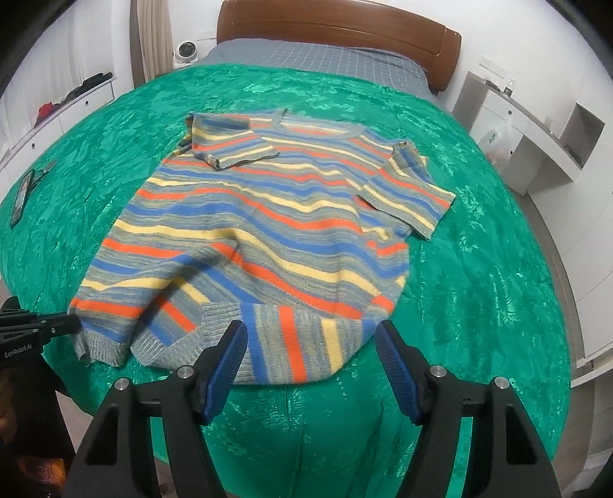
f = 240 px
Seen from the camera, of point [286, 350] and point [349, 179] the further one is point [349, 179].
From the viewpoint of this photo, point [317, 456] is 0.136 m away.
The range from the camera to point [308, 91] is 0.562 m.
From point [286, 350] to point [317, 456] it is 0.093 m.
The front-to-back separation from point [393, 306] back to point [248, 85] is 0.364 m.
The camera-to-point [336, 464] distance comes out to 0.133 m.
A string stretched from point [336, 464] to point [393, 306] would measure 0.146 m.
